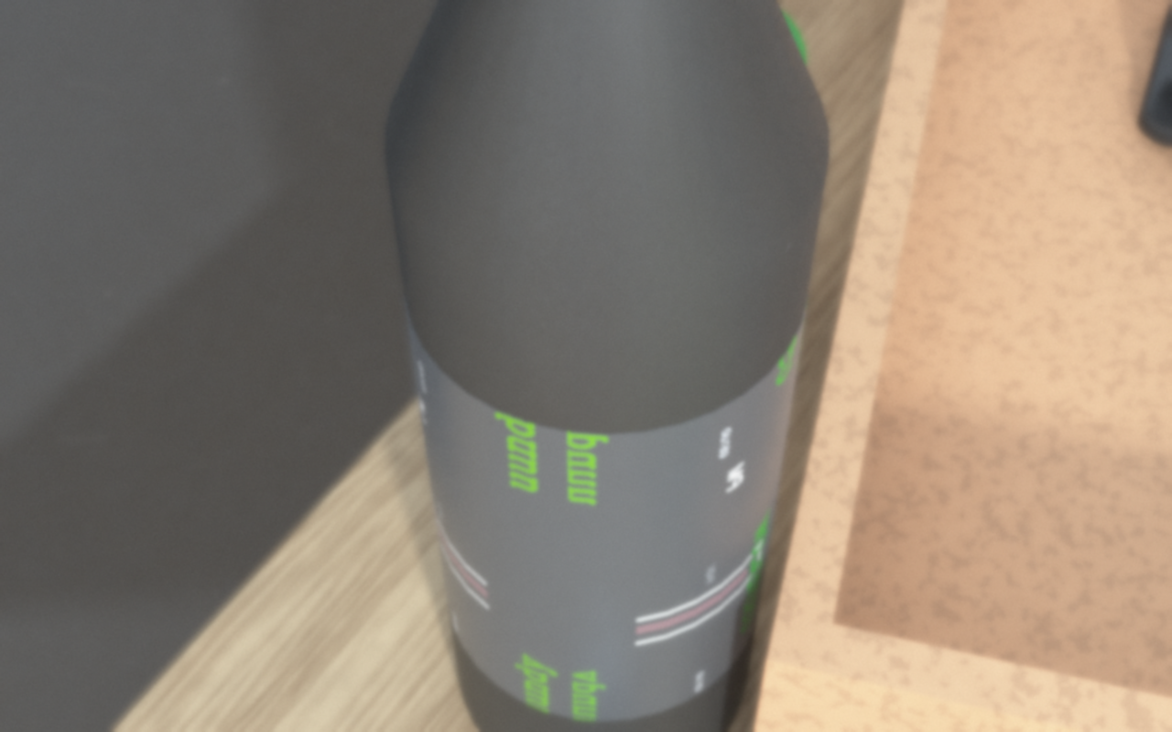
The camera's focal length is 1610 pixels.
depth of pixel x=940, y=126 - 53.7 cm.
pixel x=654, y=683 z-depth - 35.5 cm.
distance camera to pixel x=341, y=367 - 82.8 cm.
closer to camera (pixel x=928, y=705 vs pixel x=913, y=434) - Pixel x=928, y=705.
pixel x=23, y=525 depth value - 65.9 cm.
